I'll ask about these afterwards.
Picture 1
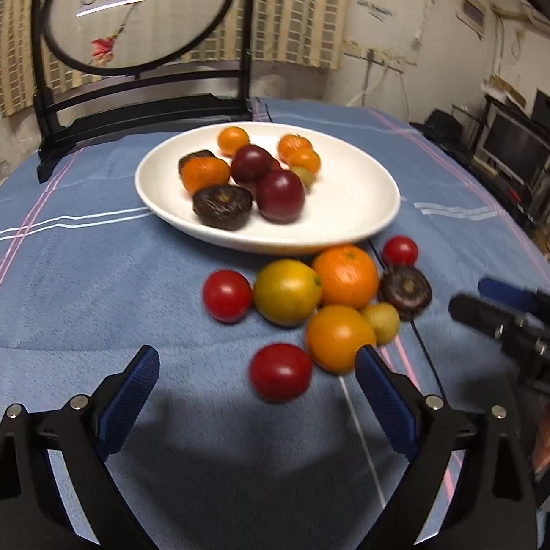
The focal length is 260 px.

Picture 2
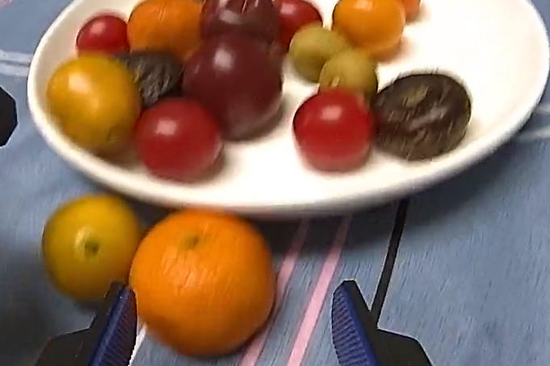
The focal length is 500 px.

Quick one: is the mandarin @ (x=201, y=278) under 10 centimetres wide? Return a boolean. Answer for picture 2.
true
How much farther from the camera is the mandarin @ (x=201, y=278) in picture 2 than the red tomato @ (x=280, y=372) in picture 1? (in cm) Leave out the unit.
2.3
